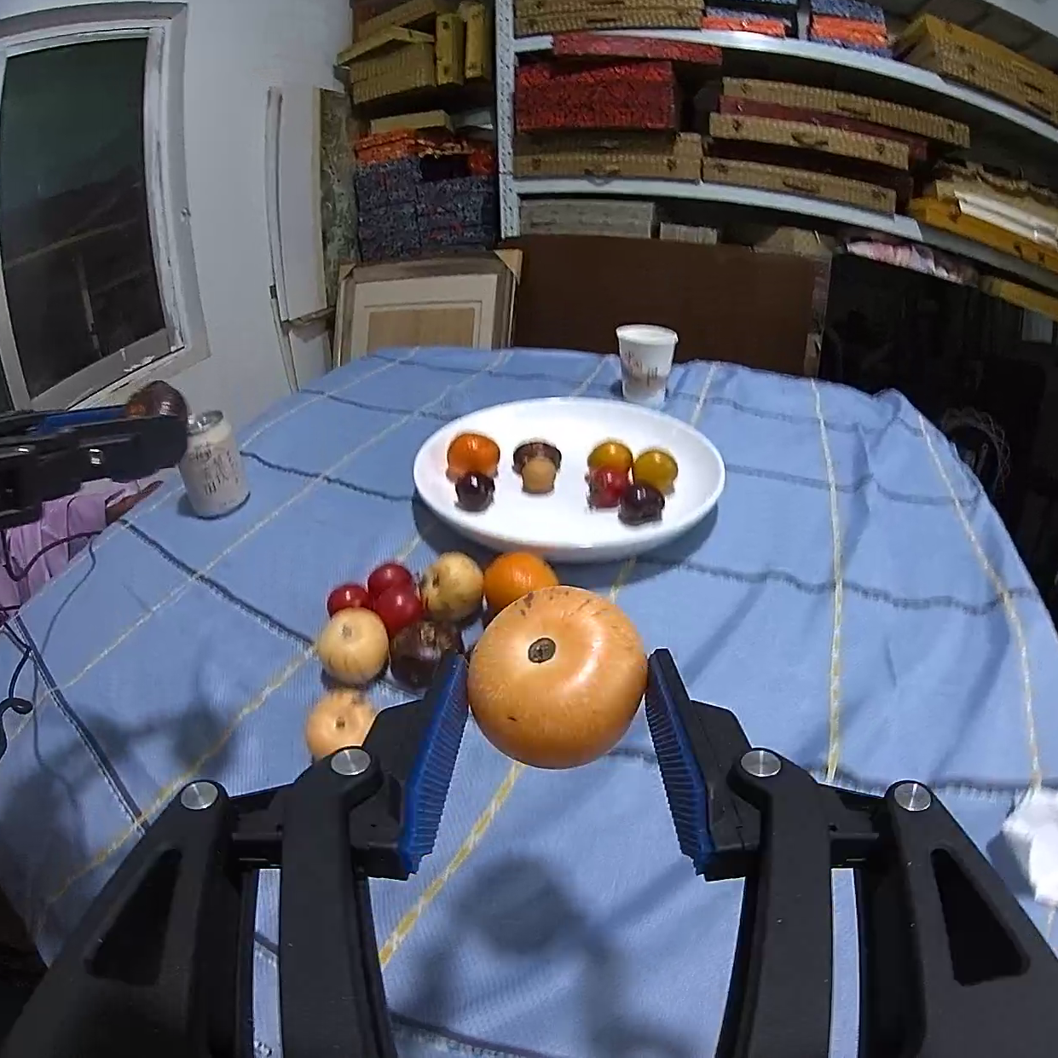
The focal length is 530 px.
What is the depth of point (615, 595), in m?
0.348
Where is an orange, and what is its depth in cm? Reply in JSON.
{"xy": [514, 575], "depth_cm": 30.4}
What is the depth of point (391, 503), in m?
0.442
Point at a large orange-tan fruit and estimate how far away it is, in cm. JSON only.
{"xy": [557, 667], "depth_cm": 11.0}
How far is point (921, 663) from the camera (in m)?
0.274
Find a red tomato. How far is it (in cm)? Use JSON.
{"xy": [396, 605], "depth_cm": 30.5}
